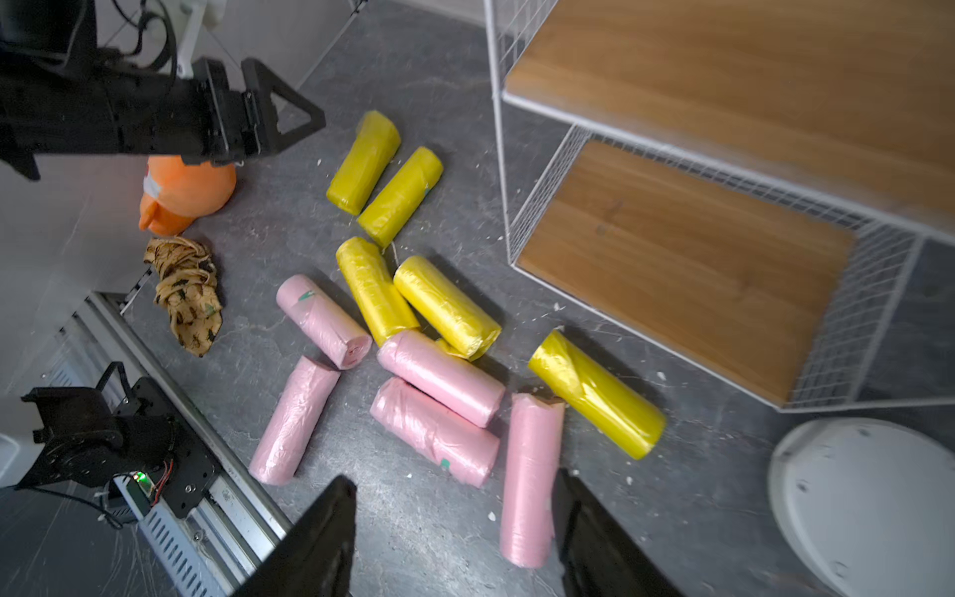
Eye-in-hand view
What left-right shift would put the TCP in line with the lone yellow roll at pixel 596,396?
My estimate is 12.8 centimeters to the right.
How far off is the pink roll at pixel 531,474 from the hand's fingertips?
The pink roll at pixel 531,474 is 25.3 centimeters away.
How far from the camera would you say the lone yellow roll at pixel 596,396 is?
Around 32.0 centimeters.
